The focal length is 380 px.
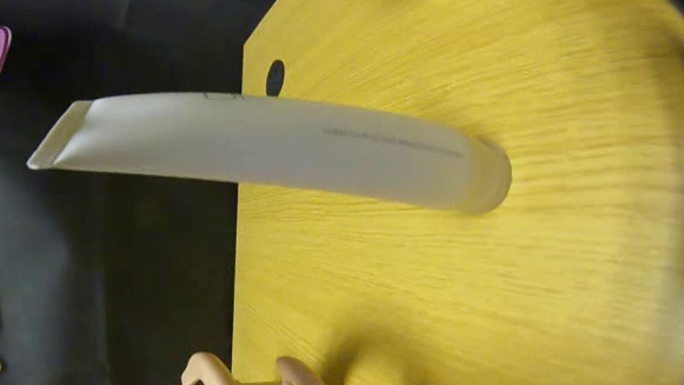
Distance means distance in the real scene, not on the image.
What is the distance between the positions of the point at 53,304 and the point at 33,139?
9.86 inches

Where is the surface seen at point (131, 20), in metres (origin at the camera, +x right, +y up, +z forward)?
(-0.275, 0.317, 0.442)

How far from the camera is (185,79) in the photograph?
1.553 feet

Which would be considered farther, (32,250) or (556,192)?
(32,250)

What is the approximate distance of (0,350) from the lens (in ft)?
0.930

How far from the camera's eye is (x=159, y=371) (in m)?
0.390

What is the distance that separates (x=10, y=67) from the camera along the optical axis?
0.349 meters

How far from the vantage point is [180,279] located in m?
0.429

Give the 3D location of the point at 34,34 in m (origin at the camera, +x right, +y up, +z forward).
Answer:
(-0.406, 0.314, 0.371)

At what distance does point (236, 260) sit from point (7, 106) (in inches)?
16.28

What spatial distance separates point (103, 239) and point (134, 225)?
4.6cm

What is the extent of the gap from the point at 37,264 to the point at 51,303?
6.0 cm

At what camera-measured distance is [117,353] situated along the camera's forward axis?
0.365 metres

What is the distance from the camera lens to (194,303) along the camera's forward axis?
0.434 meters

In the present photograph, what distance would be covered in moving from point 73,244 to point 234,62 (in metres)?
0.368

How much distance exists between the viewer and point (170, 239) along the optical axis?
0.430 metres

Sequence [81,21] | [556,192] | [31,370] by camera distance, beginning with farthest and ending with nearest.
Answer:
1. [81,21]
2. [31,370]
3. [556,192]

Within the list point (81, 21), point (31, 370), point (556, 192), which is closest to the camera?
point (556, 192)

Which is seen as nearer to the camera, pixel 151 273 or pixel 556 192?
pixel 556 192

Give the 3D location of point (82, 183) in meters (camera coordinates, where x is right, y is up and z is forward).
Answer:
(-0.312, 0.031, 0.382)

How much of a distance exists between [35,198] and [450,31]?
0.472m

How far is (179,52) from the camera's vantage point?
1.553 feet
